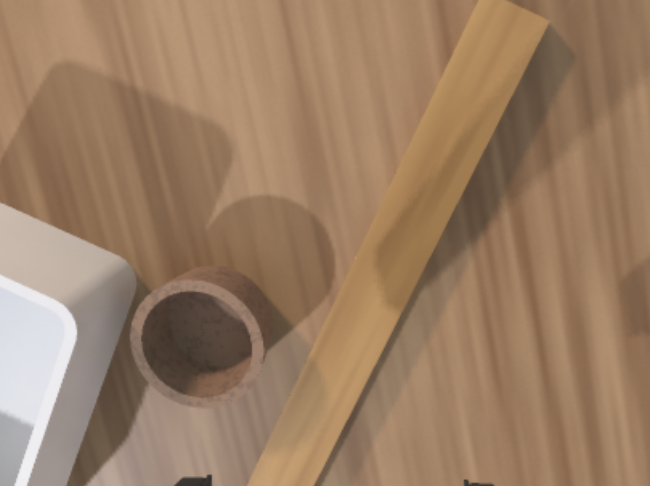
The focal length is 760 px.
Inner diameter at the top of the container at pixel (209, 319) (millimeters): 27
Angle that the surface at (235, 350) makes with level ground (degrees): 0
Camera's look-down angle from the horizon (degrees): 70
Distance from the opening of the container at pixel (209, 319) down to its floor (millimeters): 13
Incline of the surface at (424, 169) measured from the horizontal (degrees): 0
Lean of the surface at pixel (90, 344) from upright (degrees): 0
